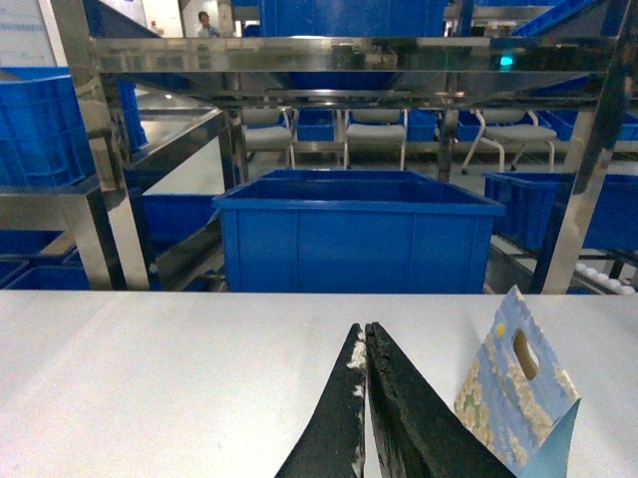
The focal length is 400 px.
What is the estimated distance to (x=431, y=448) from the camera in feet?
0.208

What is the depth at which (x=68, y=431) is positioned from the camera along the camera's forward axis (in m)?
0.398

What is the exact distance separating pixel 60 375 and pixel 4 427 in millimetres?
72

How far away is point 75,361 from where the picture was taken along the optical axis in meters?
0.488

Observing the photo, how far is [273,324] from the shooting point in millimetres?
555

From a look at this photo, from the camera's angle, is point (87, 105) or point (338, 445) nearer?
point (338, 445)

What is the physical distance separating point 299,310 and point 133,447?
266mm

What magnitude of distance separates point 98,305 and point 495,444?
547 millimetres

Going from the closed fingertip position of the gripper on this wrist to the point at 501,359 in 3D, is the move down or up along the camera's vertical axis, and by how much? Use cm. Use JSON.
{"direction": "down", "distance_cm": 7.3}

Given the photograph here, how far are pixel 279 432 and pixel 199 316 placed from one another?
0.232m

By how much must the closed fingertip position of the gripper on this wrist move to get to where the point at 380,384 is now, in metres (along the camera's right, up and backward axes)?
(0.002, -0.006, 0.016)

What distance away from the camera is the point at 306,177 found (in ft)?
4.085

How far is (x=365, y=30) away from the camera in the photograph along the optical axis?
2.393 feet

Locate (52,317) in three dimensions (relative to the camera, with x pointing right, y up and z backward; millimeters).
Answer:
(-389, -99, -562)

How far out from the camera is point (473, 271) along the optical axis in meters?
0.673

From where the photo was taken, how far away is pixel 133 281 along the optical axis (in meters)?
0.636

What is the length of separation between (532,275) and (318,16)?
23.27 inches

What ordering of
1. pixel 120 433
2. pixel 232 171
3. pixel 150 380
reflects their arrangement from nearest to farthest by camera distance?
1. pixel 120 433
2. pixel 150 380
3. pixel 232 171

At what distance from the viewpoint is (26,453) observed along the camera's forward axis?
377 millimetres

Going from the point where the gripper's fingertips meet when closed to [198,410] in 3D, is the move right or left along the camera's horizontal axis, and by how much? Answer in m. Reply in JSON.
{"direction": "left", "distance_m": 0.145}

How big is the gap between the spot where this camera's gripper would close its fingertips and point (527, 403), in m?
0.252

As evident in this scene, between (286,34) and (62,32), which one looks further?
(286,34)

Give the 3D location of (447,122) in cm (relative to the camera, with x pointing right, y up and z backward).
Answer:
(35.9, 37.8, -121.9)

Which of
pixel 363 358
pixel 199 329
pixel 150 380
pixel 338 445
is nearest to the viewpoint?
pixel 338 445

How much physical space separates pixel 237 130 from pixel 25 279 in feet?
2.306

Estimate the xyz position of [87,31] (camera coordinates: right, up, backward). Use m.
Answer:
(-0.290, 0.260, -0.480)

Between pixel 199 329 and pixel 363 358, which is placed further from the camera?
pixel 199 329
